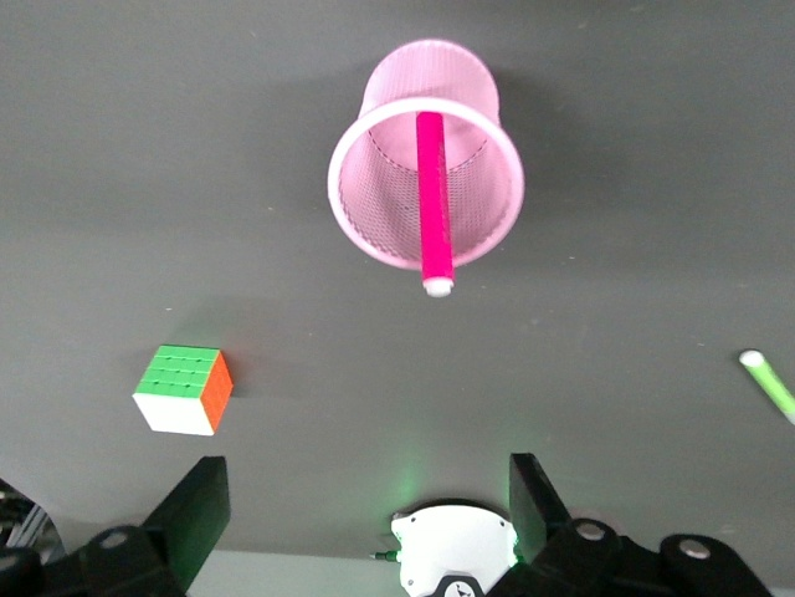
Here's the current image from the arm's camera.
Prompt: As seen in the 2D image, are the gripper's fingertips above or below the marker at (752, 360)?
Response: below

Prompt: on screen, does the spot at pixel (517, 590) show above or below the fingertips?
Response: below

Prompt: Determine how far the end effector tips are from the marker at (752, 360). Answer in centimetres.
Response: 39.8

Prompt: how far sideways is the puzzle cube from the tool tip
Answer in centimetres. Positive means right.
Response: -18.5

